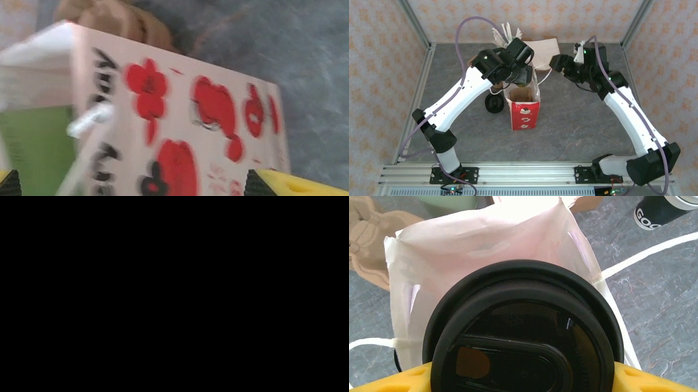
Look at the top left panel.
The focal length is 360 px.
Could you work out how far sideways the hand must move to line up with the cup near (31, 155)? 5.3 cm left, approximately.
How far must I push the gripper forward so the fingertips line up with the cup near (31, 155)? Roughly 7.6 cm.
